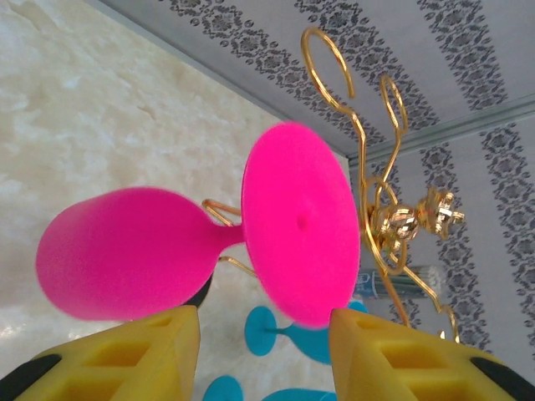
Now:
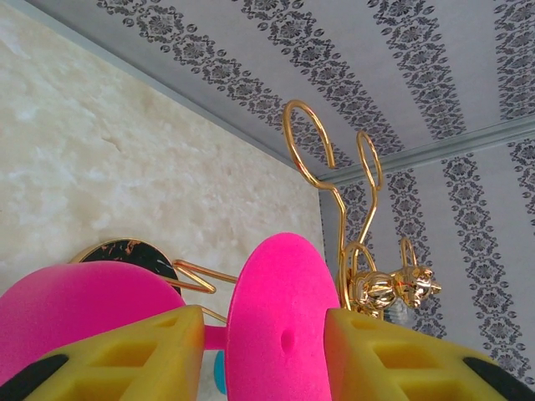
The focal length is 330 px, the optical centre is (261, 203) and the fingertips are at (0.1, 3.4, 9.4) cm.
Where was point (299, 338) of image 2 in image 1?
[316, 220]
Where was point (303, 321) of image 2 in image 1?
[320, 205]
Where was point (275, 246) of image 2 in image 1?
[286, 130]
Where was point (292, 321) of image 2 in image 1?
[305, 199]
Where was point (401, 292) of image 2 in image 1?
[422, 220]
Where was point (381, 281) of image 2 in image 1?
[403, 209]
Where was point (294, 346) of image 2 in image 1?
[311, 226]
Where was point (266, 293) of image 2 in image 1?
[278, 170]
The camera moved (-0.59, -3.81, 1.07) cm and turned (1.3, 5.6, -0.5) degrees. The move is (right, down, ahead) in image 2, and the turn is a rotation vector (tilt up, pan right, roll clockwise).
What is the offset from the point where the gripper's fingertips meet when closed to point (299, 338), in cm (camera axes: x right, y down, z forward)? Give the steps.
Match in image 1: (316, 220)
Lens distortion: small
With the camera's turn undone = (316, 220) rotated by (-1.3, -5.6, 0.5) degrees = (283, 228)
Disparity in y = 228 − 338 = -110 px
Pixels from centre = 228 − 203 = 25 px
Depth = (focal length × move down − pixels from centre × move ahead) ÷ disparity = (330 × (-3.81) − 25 × 1.07) ÷ (-110) = (-1257.3 − 26.75) ÷ (-110) = -1284.05 ÷ (-110) = 11.7 cm
Right of the camera = (x − centre x) × depth ÷ focal length = (299 − 261) × 11.7 ÷ 330 = 1.3 cm
Down from the camera = (y − centre y) × depth ÷ focal length = (338 − 203) × 11.7 ÷ 330 = 4.8 cm
From the fingertips = (right, down, depth) − fingertips = (1.3, 4.8, 11.7) − (0.1, 3.4, 9.4) = (1.2, 1.4, 2.3) cm
Between the fingers? no
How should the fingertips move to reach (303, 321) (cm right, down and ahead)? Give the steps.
Match in image 1: (320, 205)
Lens distortion: small
With the camera's turn undone = (320, 205) rotated by (-1.3, -5.6, 0.5) degrees = (287, 213)
Disparity in y = 213 − 321 = -108 px
Pixels from centre = 213 − 203 = 10 px
Depth = (focal length × move down − pixels from centre × move ahead) ÷ disparity = (330 × (-3.81) − 10 × 1.07) ÷ (-108) = (-1257.3 − 10.7) ÷ (-108) = -1268 ÷ (-108) = 11.7 cm
Right of the camera = (x − centre x) × depth ÷ focal length = (303 − 261) × 11.7 ÷ 330 = 1.5 cm
Down from the camera = (y − centre y) × depth ÷ focal length = (321 − 203) × 11.7 ÷ 330 = 4.2 cm
From the fingertips = (right, down, depth) − fingertips = (1.5, 4.2, 11.7) − (0.1, 3.4, 9.4) = (1.4, 0.8, 2.3) cm
Between the fingers? no
